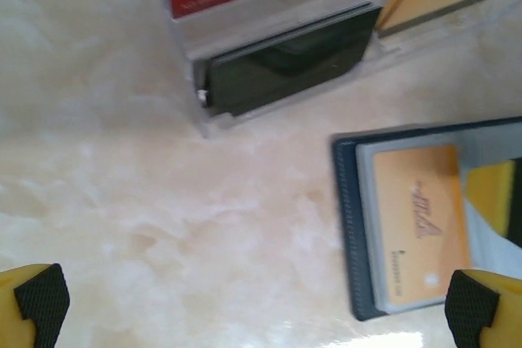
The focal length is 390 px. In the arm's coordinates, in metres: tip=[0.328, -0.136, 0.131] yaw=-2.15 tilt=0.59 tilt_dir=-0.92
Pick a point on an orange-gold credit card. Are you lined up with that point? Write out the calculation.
Orange-gold credit card: at (416, 180)
Where the gripper would land: (206, 229)
Error right in the picture: about 0.118 m
Error up in the picture: about 0.027 m
Picture right, in the arm's axes = (cos(yaw), sin(yaw)) = (cos(-2.15), sin(-2.15)) = (-0.547, -0.837)
Picture up, in the arm's axes = (-sin(yaw), cos(yaw)) = (0.837, -0.547)
Move = error right * picture right + error up * picture up = 0.118 * (-0.547, -0.837) + 0.027 * (0.837, -0.547) = (-0.042, -0.114) m
Goal = tip + move = (0.328, -0.136) + (-0.042, -0.114) = (0.286, -0.250) m
Distance to move = sqrt((-0.042)^2 + (-0.114)^2) = 0.121 m
Lined up (within 0.02 m)? 0.121 >= 0.02, so no
